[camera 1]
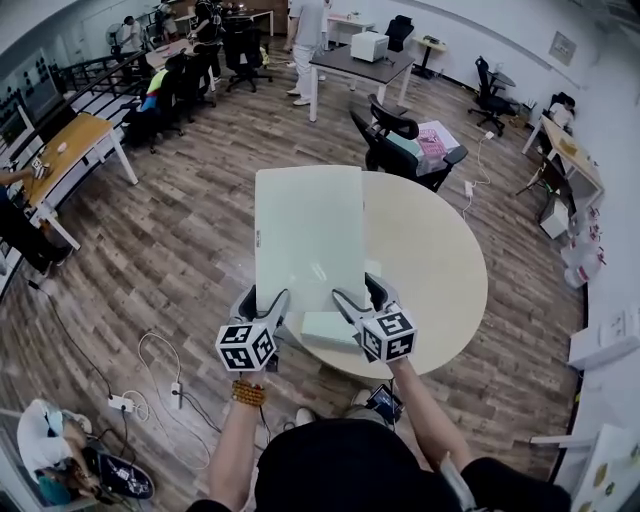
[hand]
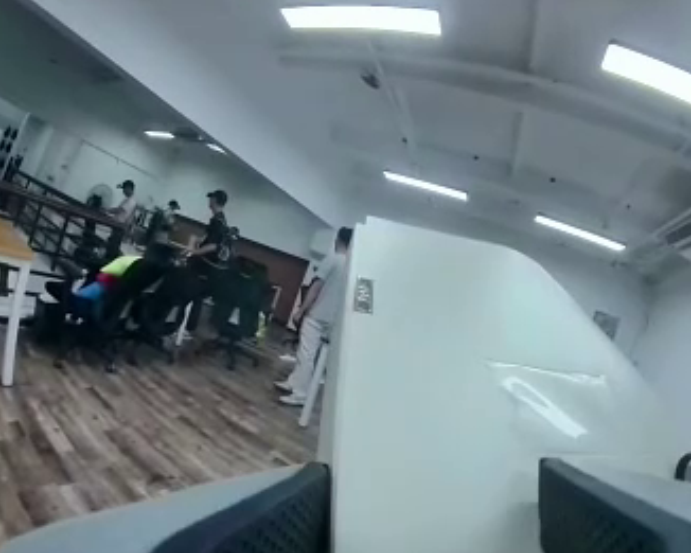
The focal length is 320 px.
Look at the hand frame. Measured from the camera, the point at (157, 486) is 1.34 meters away.
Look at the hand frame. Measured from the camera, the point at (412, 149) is 4.15 meters away.
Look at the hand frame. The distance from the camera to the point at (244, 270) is 3.24 meters.
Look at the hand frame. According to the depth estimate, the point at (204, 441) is 1.89 meters from the camera.
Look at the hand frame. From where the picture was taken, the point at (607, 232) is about 3.48 meters away.
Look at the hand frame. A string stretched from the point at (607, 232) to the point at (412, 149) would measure 2.97 meters.
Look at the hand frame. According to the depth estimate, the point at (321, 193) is 5.45 meters from the camera.
